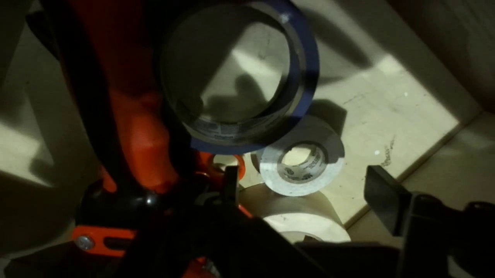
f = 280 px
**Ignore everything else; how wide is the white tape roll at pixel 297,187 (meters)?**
0.061 meters

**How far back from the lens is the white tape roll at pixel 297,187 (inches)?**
The camera is 8.1 inches from the white tape roll at pixel 297,187.

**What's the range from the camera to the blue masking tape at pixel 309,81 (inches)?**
Its depth is about 6.4 inches.

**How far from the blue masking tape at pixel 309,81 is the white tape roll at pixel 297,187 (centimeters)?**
My estimate is 8.1 centimeters.

